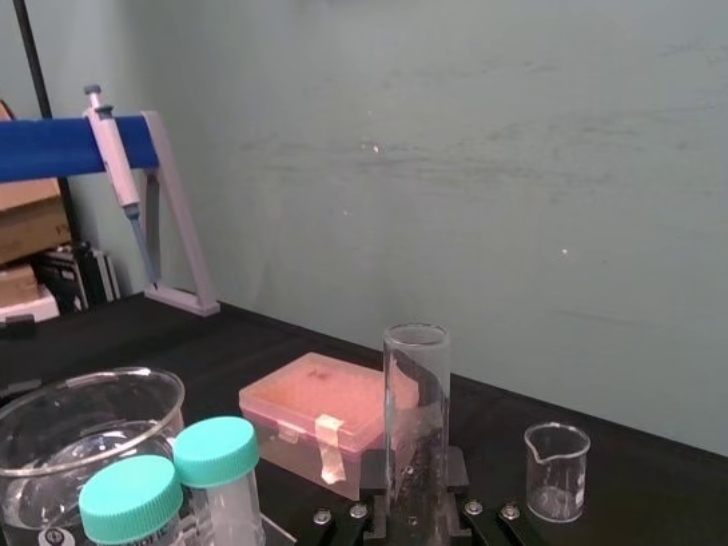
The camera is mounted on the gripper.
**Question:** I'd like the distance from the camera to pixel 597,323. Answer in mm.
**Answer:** about 695 mm

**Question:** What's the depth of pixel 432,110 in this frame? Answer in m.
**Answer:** about 0.777 m

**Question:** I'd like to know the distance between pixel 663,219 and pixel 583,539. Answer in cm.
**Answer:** about 43.4 cm

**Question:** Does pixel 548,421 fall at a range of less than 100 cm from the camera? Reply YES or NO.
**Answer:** YES

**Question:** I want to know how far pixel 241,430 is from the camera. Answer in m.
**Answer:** about 0.228 m

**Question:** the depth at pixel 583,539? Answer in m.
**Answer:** about 0.308 m

